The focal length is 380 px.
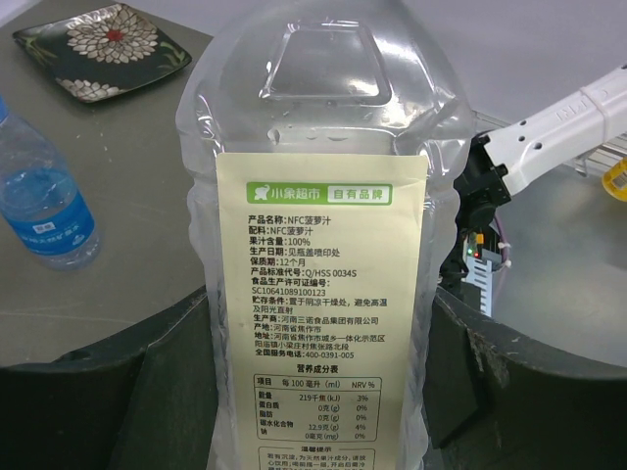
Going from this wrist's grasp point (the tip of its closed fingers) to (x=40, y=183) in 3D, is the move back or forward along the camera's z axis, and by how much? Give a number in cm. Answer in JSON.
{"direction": "forward", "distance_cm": 16.6}

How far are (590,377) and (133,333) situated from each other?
0.295ft

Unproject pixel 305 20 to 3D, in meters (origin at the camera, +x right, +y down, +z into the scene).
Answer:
(-0.003, -0.052, 0.092)

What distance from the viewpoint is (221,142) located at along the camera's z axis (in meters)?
0.09

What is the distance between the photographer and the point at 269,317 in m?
0.10

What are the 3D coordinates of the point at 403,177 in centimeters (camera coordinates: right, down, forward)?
(2.0, -1.4, 9.1)

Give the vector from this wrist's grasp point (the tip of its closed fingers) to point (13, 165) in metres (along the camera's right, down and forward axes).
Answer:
(-0.237, -0.073, 0.143)

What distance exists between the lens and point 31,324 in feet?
1.27

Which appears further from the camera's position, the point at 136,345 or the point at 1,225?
the point at 1,225

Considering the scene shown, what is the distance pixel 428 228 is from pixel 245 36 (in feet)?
0.21

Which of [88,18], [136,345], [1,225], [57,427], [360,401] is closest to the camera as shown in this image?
[57,427]

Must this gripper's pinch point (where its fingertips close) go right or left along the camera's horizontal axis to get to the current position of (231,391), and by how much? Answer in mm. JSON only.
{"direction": "left", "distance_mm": 26}

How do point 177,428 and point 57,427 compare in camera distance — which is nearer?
point 57,427

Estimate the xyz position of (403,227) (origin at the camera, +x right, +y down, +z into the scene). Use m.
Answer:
(0.021, -0.002, 0.095)

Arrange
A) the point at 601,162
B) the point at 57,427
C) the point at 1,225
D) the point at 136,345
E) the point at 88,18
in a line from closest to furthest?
1. the point at 57,427
2. the point at 136,345
3. the point at 1,225
4. the point at 88,18
5. the point at 601,162

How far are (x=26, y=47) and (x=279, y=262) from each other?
0.68m

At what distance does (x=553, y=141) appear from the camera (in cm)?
38.5

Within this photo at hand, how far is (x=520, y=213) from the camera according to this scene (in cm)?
61.8

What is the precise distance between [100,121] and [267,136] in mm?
557

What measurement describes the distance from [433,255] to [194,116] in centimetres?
7.1

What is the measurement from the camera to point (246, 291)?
0.10 meters

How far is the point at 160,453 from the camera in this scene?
85 millimetres

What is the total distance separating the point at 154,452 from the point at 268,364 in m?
0.04

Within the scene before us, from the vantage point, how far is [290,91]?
0.300 feet

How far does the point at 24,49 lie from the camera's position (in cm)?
55.5

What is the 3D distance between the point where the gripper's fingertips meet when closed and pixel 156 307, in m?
0.33

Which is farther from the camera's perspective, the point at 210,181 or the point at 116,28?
the point at 116,28
